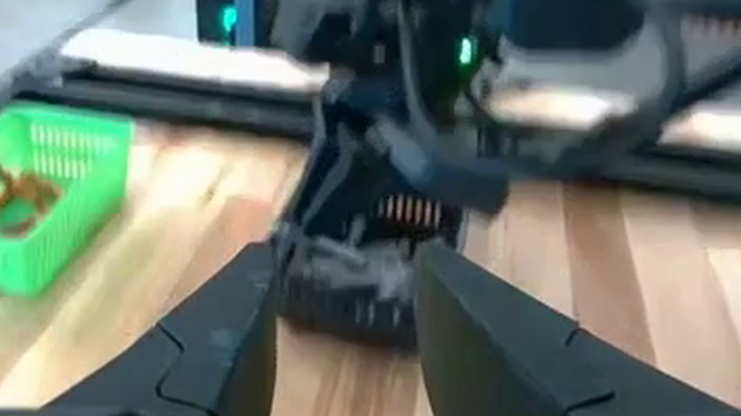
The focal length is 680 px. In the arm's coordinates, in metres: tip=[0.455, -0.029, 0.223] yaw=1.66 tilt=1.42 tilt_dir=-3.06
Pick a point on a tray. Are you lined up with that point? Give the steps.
Tray: pixel (348, 297)
Where the gripper would land if lowered straight down: below the image
Error right in the image ~ 0.024 m
Error up in the image ~ 0.211 m
Image right, in the arm's axes = (cos(yaw), sin(yaw)) = (cos(1.66), sin(1.66)) = (-0.089, 0.996)
Image up, in the arm's axes = (-sin(yaw), cos(yaw)) = (-0.996, -0.089)
Move = error right * image right + error up * image up = 0.024 * (-0.089, 0.996) + 0.211 * (-0.996, -0.089) = (-0.212, 0.005) m
Goal = tip + move = (0.455, -0.029) + (-0.212, 0.005) = (0.243, -0.024) m
Distance to move = sqrt((-0.212)**2 + 0.005**2) = 0.212 m
Lined up (within 0.02 m)? 0.212 >= 0.02, so no
